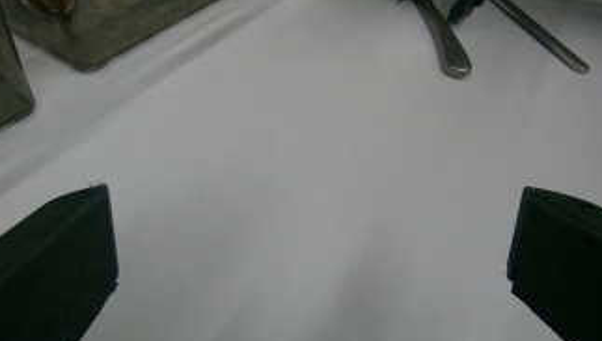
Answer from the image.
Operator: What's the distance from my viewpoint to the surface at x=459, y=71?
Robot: The camera is 0.268 m from the surface at x=459, y=71.
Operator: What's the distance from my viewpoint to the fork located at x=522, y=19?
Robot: The camera is 0.332 m from the fork located at x=522, y=19.
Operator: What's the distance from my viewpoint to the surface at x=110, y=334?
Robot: The camera is 0.130 m from the surface at x=110, y=334.
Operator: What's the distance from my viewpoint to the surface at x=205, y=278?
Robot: The camera is 0.149 m from the surface at x=205, y=278.
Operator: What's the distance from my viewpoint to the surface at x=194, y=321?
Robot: The camera is 0.138 m from the surface at x=194, y=321.
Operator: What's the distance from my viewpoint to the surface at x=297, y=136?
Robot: The camera is 0.207 m from the surface at x=297, y=136.
